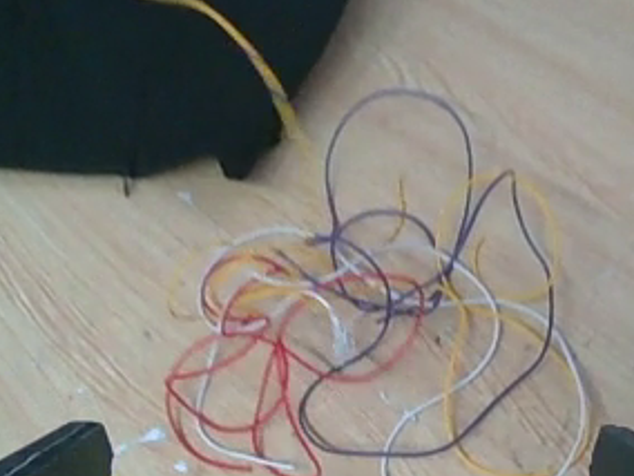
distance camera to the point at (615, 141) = 47 centimeters
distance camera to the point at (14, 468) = 12 centimeters
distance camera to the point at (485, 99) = 51 centimeters
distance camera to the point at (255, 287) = 46 centimeters
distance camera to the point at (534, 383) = 39 centimeters
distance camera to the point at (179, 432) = 42 centimeters
